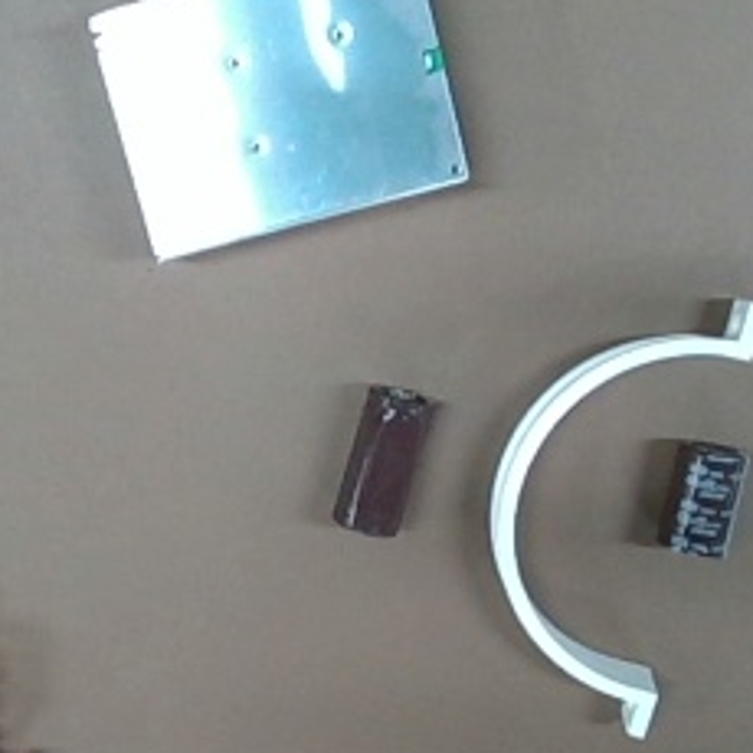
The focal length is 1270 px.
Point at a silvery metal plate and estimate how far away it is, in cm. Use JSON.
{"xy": [279, 96], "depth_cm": 49.9}
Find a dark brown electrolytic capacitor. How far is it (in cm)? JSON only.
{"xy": [394, 414], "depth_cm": 53.8}
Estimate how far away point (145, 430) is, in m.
0.566
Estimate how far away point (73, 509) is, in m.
0.574
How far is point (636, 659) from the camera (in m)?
0.587
